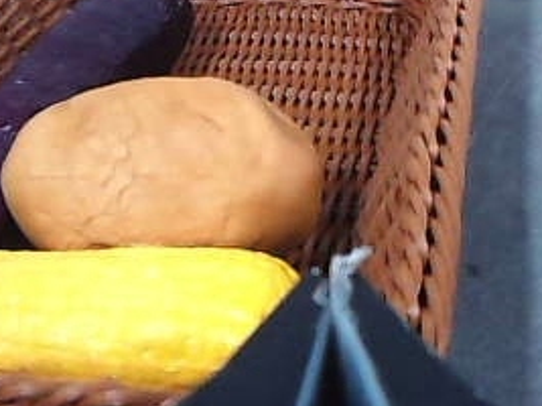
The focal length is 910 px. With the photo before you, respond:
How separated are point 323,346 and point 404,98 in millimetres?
208

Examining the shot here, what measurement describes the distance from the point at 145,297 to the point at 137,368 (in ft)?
0.05

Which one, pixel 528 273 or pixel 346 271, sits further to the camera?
pixel 528 273

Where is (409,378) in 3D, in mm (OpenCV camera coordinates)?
(14, 18, 96)

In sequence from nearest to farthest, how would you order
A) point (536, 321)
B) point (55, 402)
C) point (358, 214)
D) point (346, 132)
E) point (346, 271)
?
1. point (346, 271)
2. point (55, 402)
3. point (536, 321)
4. point (358, 214)
5. point (346, 132)

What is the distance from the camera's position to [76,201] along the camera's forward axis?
24.6cm

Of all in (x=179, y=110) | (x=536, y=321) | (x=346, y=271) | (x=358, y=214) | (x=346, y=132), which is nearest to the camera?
(x=346, y=271)

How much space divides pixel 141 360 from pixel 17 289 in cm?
3.8

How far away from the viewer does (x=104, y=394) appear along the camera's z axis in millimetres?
189

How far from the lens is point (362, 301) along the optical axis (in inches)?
4.58

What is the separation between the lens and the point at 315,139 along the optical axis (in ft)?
1.10

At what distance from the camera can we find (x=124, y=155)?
0.24 m

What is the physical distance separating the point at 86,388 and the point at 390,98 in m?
0.19

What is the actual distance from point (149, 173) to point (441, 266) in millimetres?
82

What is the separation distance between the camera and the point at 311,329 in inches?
4.25

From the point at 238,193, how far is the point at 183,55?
15.9cm

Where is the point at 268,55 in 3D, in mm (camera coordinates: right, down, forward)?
(-1, -62, 380)

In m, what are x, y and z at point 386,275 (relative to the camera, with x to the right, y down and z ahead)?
(0.027, 0.017, 0.212)

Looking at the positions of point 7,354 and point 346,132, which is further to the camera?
point 346,132

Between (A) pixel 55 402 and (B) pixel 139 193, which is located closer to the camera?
(A) pixel 55 402

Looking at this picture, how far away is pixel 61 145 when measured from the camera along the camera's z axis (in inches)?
9.90

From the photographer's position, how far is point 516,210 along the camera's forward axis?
1.008 feet

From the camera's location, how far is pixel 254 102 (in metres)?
0.25
